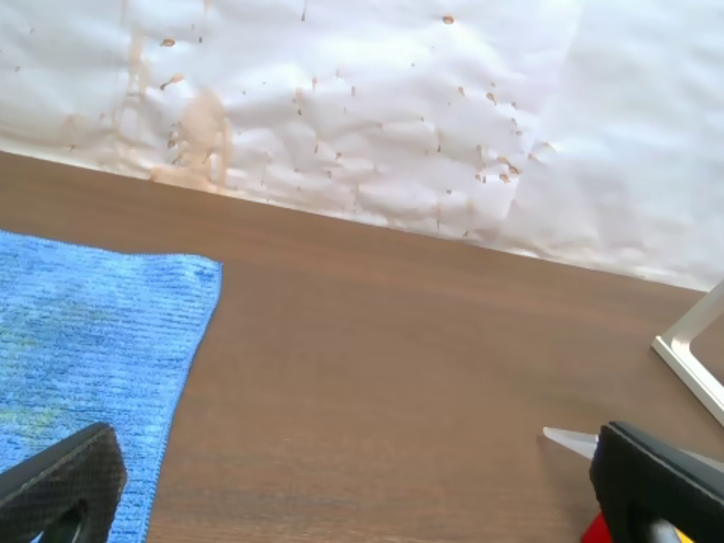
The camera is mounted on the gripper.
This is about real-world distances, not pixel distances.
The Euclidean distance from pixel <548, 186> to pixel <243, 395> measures 0.49 m.
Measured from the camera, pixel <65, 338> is 0.33 m away.
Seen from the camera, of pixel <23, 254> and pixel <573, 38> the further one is pixel <573, 38>.
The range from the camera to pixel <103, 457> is 0.09 m.
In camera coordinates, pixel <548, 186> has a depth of 0.64 m.
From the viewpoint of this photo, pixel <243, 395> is 0.33 m away.
